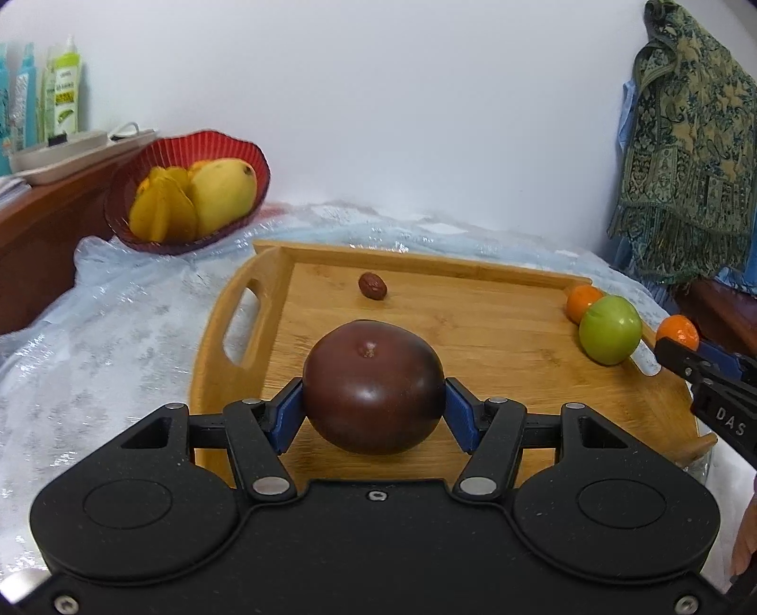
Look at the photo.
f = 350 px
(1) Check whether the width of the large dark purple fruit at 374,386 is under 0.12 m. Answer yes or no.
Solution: Yes
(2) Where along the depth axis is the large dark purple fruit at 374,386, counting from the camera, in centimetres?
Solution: About 12.4 cm
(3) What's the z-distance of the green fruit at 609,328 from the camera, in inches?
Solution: About 9.6 in
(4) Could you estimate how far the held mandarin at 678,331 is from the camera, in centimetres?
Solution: About 17.1 cm
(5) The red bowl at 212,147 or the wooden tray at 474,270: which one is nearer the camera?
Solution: The wooden tray
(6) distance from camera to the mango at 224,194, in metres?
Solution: About 0.339 m
